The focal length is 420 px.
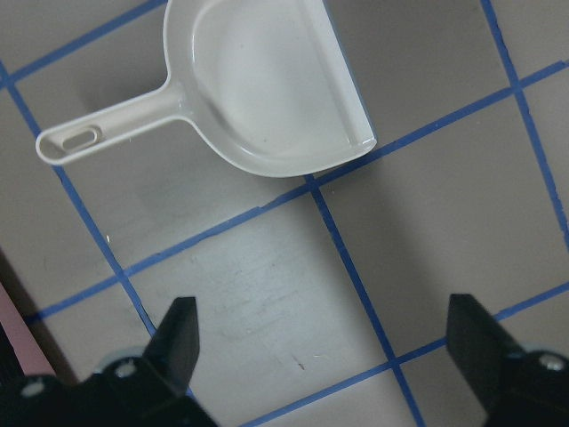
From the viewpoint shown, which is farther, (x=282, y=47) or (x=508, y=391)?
(x=282, y=47)

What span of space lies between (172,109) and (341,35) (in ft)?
0.624

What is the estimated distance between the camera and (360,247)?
468 mm

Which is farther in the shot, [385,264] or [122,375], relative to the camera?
[385,264]

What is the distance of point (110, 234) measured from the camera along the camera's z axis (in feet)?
1.511

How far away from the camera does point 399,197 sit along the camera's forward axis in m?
0.459

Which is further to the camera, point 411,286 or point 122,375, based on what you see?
point 411,286

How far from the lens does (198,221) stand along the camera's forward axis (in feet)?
1.508

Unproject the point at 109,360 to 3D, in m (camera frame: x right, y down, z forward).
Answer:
(-0.204, 0.168, 0.467)

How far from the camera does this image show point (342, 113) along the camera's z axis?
0.441 meters

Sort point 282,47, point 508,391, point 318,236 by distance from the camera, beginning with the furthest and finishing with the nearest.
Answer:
1. point 318,236
2. point 282,47
3. point 508,391

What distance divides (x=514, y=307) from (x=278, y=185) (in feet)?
1.015

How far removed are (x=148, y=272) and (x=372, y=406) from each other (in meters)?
0.310

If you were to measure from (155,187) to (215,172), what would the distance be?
68 mm

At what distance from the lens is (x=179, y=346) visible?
0.119m

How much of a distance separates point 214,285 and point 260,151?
0.159 m

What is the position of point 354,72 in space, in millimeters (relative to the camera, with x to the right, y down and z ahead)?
(65, -145, 434)

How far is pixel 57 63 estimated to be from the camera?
42.8 cm

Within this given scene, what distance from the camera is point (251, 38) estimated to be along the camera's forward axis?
424 mm

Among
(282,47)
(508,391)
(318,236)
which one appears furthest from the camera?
(318,236)

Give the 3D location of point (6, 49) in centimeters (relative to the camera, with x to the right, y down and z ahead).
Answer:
(-29.3, -16.7, 42.5)

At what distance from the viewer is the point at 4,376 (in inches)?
16.90

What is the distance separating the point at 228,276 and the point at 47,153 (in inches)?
9.23
